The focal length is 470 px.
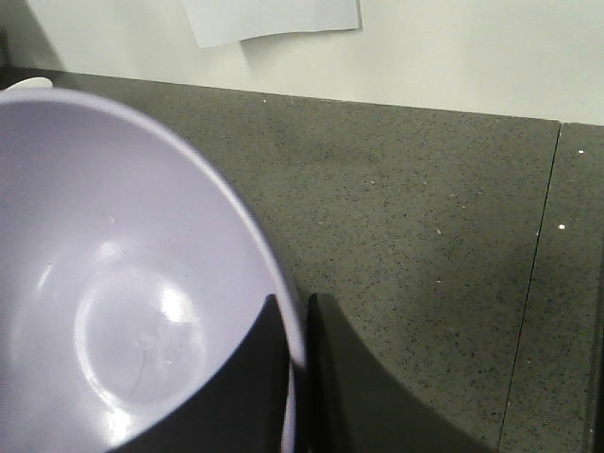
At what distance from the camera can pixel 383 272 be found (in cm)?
47.9

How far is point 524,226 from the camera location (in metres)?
0.48

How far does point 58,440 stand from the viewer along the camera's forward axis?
0.15m

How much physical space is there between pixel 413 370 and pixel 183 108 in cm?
54.2

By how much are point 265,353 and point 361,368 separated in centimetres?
1.8

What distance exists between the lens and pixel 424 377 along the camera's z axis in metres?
0.40

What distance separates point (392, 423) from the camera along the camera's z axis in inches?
2.56

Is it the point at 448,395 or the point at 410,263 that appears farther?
the point at 410,263

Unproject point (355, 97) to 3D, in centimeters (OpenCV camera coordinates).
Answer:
(7.8, -16.0, 66.5)

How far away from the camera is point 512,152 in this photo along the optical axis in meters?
0.54

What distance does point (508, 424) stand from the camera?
14.46 inches

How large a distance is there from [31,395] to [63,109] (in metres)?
0.10

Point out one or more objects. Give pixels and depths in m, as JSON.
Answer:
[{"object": "bowl", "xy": [113, 283], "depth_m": 0.162}, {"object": "counter", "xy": [533, 283], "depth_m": 0.437}]

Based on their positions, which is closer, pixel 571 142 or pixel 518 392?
pixel 518 392

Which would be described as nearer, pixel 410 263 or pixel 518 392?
pixel 518 392

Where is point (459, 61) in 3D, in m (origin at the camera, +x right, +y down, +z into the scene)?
(0.188, -0.176, 0.557)

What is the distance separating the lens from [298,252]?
0.52m

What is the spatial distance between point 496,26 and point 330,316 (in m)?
0.51
